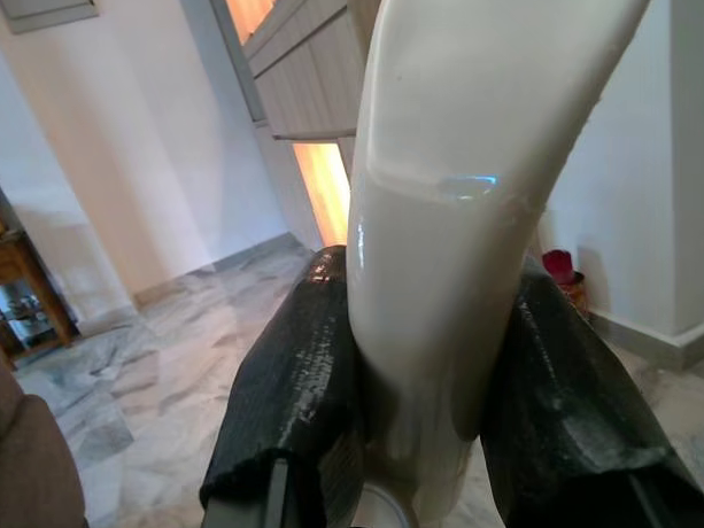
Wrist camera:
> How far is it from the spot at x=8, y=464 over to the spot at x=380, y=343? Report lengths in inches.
46.3 in
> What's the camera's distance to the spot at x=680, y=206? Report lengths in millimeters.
1037 mm
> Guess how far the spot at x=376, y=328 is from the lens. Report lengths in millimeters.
60 mm
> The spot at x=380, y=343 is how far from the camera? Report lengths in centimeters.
6.1 cm
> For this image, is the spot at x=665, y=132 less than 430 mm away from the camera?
nope
